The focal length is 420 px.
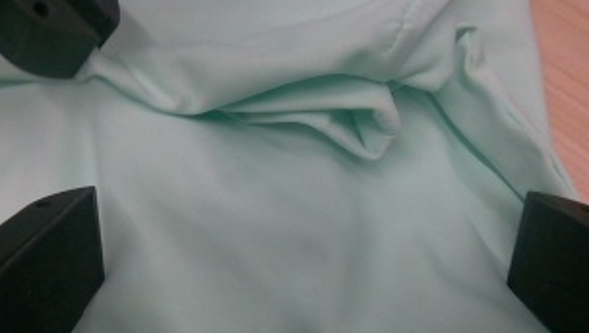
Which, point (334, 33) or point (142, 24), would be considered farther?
point (142, 24)

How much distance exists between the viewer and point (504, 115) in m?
0.089

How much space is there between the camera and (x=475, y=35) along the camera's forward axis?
0.111 m

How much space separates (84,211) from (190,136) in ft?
0.092

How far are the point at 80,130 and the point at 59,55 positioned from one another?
0.060 feet

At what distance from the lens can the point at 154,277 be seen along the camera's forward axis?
0.077 meters

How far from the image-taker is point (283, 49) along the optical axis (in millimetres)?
86

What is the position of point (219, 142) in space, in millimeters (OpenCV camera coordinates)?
(-16, -5, 91)

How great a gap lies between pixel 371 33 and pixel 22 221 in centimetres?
7.0

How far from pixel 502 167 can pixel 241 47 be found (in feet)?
0.198

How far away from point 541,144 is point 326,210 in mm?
45

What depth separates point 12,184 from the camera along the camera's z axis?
87mm

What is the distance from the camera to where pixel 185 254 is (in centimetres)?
8.1

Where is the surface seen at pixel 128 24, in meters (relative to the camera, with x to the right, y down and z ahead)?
(-0.043, -0.037, 0.106)

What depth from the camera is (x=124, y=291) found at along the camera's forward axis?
3.02 inches

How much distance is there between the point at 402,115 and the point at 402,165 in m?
0.012

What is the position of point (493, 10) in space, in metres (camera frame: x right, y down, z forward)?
(0.060, -0.047, 0.132)

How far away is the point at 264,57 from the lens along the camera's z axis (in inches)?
3.36

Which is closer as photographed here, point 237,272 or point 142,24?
point 237,272

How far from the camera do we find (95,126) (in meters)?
0.092
